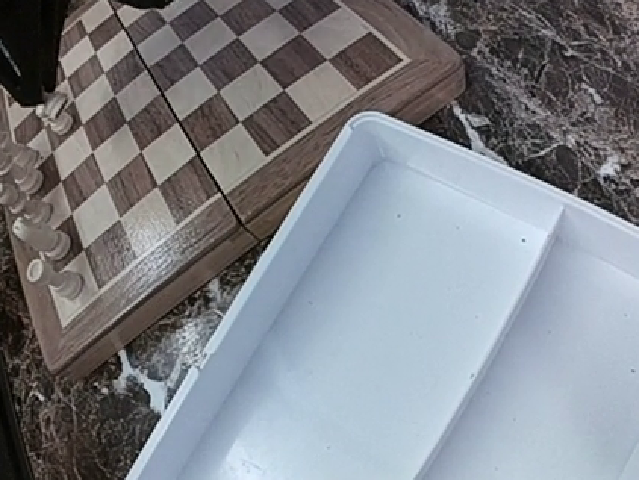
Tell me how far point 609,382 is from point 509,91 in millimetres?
162

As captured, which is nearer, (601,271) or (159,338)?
(601,271)

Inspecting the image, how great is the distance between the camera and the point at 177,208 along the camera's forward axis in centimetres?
27.1

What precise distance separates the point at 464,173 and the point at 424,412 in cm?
10.9

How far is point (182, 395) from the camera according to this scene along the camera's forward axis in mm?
214

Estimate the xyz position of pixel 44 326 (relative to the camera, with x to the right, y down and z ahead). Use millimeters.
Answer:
(-162, 50, 274)

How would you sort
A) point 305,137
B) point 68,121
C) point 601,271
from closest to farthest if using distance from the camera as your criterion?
point 601,271 → point 305,137 → point 68,121

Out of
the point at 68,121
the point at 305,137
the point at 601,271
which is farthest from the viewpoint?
the point at 68,121

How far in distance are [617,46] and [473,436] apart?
0.23 metres

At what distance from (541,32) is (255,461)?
285 mm

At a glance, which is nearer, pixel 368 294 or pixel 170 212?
pixel 368 294

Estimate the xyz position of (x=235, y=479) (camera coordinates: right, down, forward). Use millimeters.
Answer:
(-42, 116, 232)

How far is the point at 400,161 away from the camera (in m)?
0.26

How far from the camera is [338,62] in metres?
0.28

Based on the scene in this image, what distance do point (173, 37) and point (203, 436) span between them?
0.25 meters

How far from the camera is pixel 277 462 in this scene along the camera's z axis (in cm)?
22.9

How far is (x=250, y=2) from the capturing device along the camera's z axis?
317 millimetres

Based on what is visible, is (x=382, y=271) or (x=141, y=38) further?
(x=141, y=38)

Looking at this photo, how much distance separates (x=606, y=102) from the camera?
24.7 cm

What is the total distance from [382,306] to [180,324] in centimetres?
11.1

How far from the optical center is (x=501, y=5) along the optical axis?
0.29m

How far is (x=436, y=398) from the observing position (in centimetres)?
21.9

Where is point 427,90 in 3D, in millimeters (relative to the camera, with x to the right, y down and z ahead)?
(55, -77, 256)
